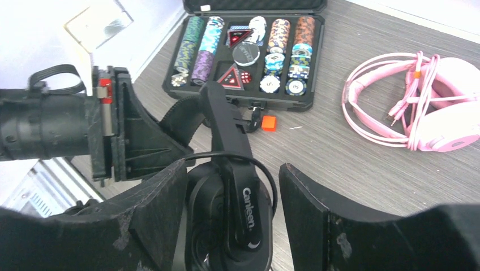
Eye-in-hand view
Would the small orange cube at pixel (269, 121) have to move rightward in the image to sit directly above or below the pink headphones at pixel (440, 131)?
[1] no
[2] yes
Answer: [2]
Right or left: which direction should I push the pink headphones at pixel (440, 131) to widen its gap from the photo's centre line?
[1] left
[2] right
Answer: [2]
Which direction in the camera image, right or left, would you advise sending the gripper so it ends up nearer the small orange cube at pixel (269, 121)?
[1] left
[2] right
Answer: [2]
